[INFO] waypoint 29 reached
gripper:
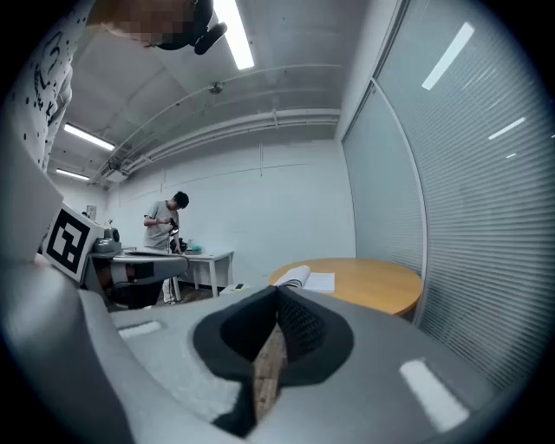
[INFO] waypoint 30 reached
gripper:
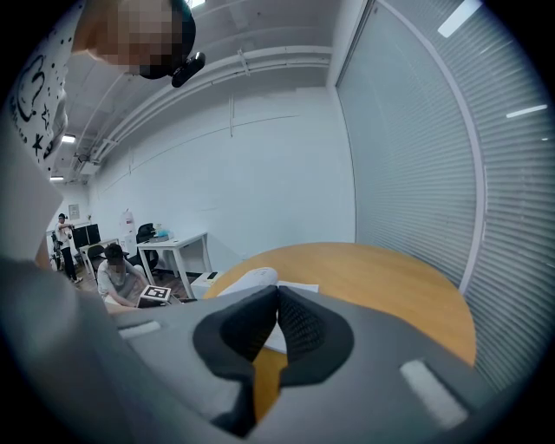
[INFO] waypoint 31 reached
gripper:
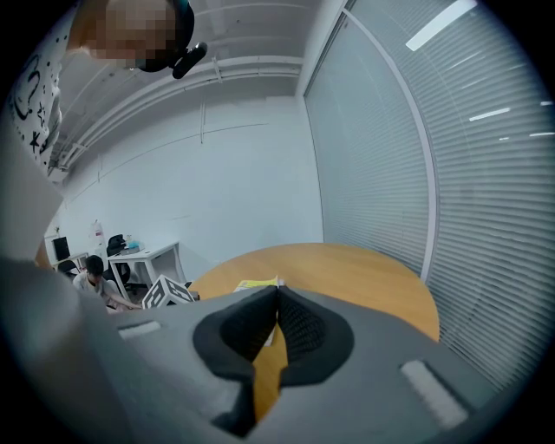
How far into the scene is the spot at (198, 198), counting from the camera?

1.50 meters

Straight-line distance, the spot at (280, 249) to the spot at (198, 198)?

1.28 meters

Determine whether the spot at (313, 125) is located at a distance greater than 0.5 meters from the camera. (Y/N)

Y

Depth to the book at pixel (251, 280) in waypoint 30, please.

0.43 meters

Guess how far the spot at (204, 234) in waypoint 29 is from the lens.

2.19 meters

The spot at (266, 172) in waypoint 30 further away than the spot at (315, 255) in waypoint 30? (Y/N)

Y

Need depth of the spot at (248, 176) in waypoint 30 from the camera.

1.55 meters

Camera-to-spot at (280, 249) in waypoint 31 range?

0.91 meters

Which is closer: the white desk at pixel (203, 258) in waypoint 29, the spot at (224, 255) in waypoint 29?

the white desk at pixel (203, 258) in waypoint 29

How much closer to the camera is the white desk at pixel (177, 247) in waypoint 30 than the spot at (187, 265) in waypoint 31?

0.38 meters

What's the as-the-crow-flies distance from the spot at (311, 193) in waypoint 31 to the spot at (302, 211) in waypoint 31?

0.26 meters

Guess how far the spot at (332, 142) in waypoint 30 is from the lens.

1.39 meters

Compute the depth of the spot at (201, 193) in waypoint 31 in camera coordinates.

1.49 meters

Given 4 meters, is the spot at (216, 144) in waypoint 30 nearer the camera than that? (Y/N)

Y

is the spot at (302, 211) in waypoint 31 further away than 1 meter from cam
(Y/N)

Y

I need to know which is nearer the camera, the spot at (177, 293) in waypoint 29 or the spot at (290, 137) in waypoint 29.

the spot at (177, 293) in waypoint 29

